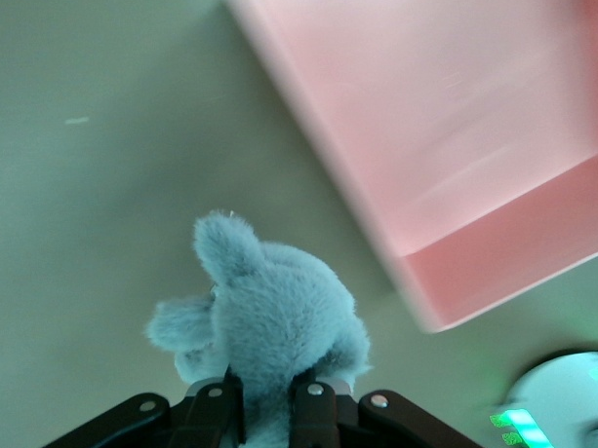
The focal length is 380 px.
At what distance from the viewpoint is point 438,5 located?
29.0cm

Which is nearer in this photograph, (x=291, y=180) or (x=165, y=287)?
(x=291, y=180)

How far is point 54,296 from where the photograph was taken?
383 millimetres

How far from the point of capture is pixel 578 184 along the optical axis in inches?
14.27

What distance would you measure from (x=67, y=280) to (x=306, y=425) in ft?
1.200

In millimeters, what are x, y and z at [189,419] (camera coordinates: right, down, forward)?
(-29, 52, 100)

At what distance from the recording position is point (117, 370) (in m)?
0.443

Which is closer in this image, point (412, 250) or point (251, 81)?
point (251, 81)

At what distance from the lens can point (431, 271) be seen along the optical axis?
0.380 m

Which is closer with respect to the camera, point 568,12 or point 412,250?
point 568,12

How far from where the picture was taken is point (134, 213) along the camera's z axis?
0.348m

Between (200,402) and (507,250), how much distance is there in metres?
0.331

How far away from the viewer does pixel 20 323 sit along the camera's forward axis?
0.395m

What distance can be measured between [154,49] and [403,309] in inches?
14.43

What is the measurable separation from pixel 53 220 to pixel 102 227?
0.140ft

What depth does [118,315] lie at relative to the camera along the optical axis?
1.323 ft

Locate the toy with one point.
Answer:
[273,317]

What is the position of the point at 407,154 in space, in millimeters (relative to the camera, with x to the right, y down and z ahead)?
(100, -65, 349)
